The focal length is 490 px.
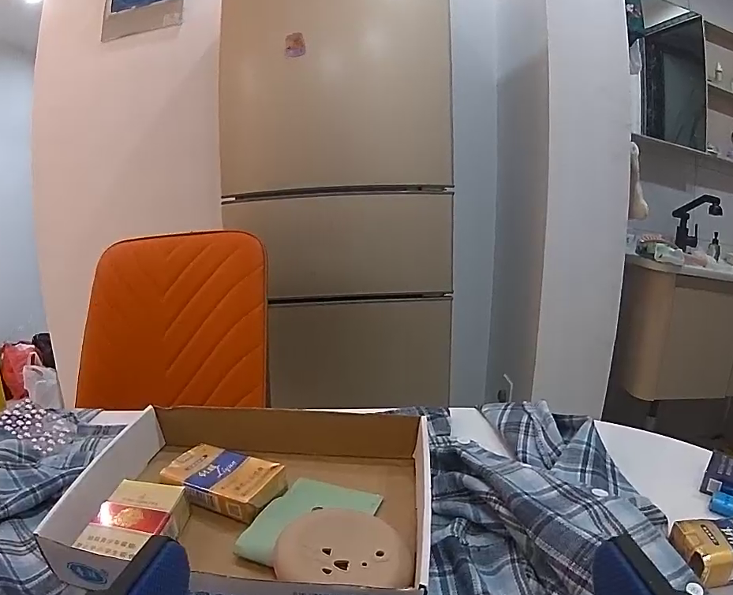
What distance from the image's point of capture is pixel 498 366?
5.023 feet

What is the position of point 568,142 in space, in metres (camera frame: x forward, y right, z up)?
(1.095, 0.487, 0.407)

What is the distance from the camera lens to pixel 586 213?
1.128 m

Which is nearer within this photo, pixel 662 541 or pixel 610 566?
pixel 610 566

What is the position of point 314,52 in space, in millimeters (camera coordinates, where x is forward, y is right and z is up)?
(979, -118, 553)

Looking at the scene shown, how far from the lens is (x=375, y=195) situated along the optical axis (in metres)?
1.047

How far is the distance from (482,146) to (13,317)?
9.980 ft

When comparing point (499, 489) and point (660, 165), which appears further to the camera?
point (660, 165)

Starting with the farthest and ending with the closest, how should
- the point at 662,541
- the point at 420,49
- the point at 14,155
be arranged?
the point at 14,155
the point at 420,49
the point at 662,541

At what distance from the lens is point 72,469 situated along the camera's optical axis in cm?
33.7

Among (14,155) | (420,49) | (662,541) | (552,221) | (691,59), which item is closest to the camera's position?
(662,541)

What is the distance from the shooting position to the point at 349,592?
0.196 m

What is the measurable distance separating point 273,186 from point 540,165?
658 millimetres

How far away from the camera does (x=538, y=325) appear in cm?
119.7

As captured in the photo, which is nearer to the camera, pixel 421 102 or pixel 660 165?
pixel 421 102

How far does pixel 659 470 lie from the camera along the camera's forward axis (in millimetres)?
349

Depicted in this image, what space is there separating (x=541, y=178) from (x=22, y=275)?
10.590 ft

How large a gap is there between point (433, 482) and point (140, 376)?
54.6 cm

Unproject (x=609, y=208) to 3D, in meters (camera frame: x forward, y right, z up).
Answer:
(1.124, 0.611, 0.254)

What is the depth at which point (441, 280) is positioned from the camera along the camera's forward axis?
1088 millimetres

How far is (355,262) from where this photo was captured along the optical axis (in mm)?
1073

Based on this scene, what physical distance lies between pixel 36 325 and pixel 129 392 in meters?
2.886

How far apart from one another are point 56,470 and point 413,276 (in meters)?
0.849
